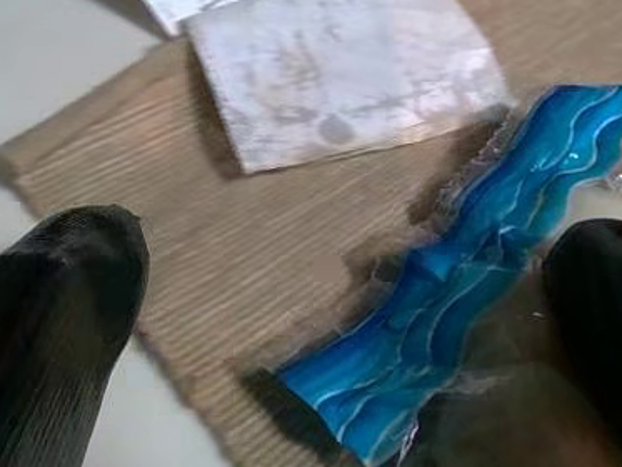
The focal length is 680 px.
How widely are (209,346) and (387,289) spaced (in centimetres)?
3.5

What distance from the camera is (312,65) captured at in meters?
0.162

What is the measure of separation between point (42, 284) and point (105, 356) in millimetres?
23

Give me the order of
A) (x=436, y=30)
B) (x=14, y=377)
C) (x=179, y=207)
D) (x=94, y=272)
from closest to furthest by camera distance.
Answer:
1. (x=14, y=377)
2. (x=94, y=272)
3. (x=179, y=207)
4. (x=436, y=30)

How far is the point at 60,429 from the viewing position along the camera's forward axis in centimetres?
7.6

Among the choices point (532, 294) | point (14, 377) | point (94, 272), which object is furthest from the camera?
point (532, 294)

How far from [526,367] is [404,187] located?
0.189ft

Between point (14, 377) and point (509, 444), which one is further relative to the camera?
point (509, 444)

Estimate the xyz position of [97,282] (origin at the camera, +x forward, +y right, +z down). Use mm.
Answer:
(85, -27, 6)

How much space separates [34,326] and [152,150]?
0.272ft

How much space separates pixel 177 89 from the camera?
15.6 centimetres

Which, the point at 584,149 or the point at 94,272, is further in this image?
the point at 584,149

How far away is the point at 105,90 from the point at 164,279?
0.053 metres

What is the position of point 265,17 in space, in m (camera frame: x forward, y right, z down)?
(0.170, -0.012, -0.056)

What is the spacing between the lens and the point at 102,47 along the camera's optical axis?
0.168 metres

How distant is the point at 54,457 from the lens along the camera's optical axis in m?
0.074

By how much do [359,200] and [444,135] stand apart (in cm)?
3.0

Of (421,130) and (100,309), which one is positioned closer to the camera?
(100,309)

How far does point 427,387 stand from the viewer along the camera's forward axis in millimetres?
103

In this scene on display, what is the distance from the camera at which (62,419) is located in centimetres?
7.6

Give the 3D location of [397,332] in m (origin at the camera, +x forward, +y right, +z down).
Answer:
(0.112, 0.014, 0.016)

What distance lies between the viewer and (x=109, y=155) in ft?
0.474

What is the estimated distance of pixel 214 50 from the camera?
0.522 ft
